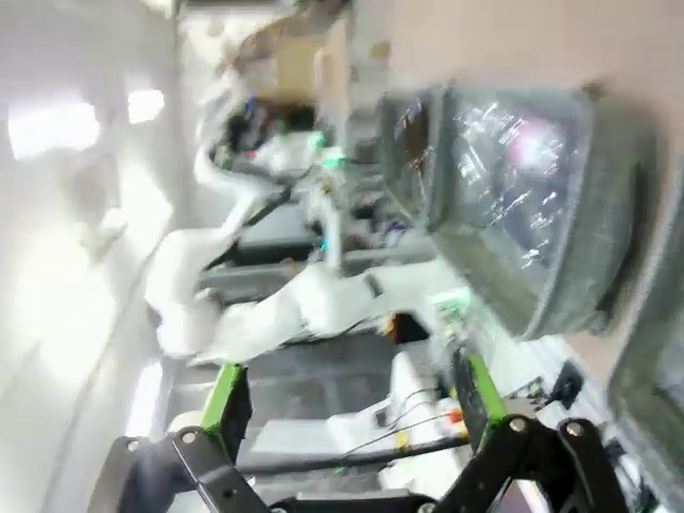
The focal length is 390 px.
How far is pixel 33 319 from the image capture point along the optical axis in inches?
63.14

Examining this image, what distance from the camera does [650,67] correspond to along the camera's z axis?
221mm

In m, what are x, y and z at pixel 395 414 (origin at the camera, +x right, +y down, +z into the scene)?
(0.171, 0.483, 1.174)

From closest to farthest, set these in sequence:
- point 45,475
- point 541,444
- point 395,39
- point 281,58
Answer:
point 541,444 → point 395,39 → point 45,475 → point 281,58

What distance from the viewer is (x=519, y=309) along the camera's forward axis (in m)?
0.359

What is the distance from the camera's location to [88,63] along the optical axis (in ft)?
7.260

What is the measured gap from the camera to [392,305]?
0.907 metres

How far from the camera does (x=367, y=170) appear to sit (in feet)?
6.914

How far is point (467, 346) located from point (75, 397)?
2.256 meters

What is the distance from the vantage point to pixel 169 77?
13.639 ft

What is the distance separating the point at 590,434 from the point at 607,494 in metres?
0.024

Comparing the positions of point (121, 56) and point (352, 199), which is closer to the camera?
point (352, 199)

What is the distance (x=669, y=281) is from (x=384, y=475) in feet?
4.983

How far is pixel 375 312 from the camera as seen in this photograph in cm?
89.9

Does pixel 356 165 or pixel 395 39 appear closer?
pixel 395 39

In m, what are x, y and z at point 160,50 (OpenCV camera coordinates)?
(-2.178, -2.549, 3.798)

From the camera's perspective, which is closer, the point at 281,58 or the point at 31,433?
the point at 31,433

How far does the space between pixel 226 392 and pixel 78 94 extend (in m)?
3.012

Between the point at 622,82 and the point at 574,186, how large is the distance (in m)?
0.144

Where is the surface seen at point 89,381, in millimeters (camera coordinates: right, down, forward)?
(-1670, 773, 2093)

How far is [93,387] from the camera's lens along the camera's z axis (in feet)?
6.983

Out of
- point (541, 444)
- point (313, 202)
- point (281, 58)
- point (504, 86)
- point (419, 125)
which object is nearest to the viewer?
point (541, 444)

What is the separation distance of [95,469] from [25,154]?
78.03 inches
